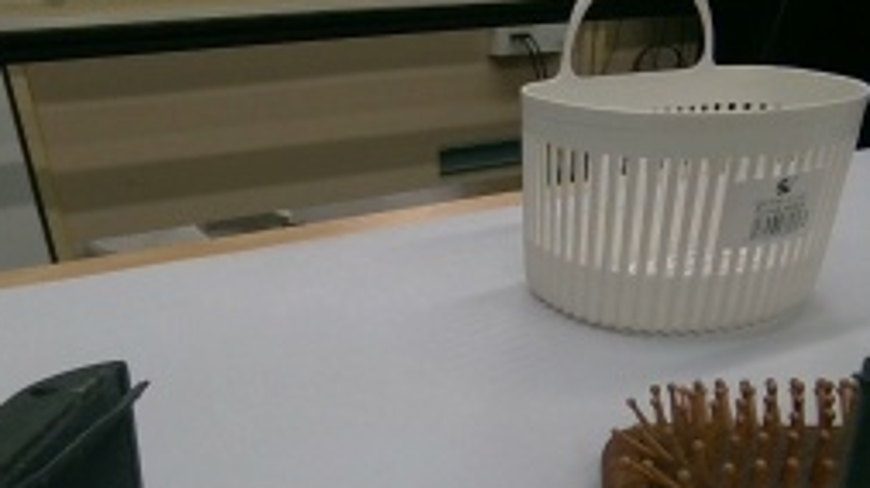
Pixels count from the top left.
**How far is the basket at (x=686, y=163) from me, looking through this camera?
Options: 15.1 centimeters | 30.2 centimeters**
30.2 centimeters

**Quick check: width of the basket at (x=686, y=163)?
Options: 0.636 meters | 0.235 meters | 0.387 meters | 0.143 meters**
0.143 meters

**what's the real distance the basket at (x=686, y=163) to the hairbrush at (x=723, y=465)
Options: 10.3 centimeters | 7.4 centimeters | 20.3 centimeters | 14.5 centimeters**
14.5 centimeters

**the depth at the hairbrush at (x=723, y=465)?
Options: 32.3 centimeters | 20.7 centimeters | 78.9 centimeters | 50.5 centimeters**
20.7 centimeters

